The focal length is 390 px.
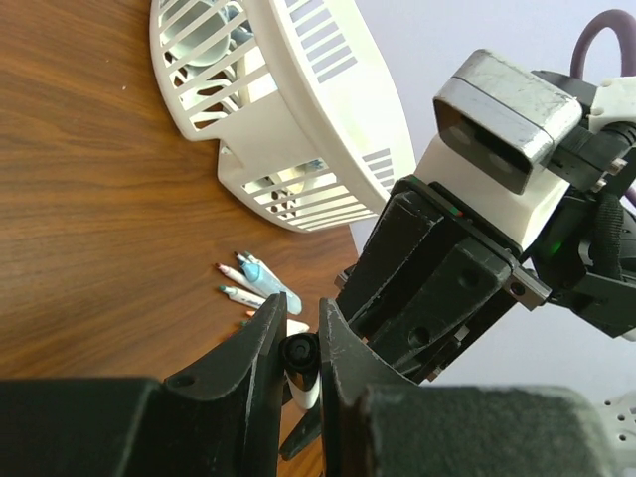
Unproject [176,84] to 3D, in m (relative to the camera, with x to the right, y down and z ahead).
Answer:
(-0.146, -0.154, 0.379)

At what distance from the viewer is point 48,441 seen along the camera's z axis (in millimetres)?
30

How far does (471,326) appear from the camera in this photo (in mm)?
185

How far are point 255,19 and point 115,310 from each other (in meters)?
0.242

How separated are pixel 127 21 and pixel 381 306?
1.219 ft

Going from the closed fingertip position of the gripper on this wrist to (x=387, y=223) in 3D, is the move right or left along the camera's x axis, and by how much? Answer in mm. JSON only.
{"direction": "right", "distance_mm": 35}

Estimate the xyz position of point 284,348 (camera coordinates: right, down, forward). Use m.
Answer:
(-0.012, 0.033, 0.119)

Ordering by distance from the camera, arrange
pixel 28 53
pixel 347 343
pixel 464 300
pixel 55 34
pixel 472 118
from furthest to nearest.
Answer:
1. pixel 55 34
2. pixel 28 53
3. pixel 464 300
4. pixel 472 118
5. pixel 347 343

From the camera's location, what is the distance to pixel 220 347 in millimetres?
94

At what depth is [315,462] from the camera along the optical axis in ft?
1.422

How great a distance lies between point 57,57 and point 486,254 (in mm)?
334

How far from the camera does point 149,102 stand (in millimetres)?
363

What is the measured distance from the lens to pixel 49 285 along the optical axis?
24.1cm

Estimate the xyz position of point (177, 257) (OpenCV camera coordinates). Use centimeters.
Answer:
(-13.0, 1.4, 34.1)

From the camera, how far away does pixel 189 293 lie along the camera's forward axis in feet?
1.119

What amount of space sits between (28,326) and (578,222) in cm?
32.0

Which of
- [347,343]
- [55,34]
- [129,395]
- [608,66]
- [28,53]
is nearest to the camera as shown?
[129,395]

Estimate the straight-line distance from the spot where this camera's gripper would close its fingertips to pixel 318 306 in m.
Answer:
0.399

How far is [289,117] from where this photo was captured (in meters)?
0.331

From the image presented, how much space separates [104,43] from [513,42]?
62.7cm

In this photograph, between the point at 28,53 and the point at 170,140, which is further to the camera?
the point at 170,140

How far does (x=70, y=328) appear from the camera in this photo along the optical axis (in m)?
0.245

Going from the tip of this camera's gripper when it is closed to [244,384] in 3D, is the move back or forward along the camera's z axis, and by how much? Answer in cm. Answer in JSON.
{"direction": "back", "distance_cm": 7.6}

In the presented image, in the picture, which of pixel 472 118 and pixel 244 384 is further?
pixel 472 118

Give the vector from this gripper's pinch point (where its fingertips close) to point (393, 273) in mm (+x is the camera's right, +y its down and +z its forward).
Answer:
(38, -11, 20)

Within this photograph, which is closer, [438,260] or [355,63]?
[438,260]

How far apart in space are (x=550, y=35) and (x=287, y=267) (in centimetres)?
57.5
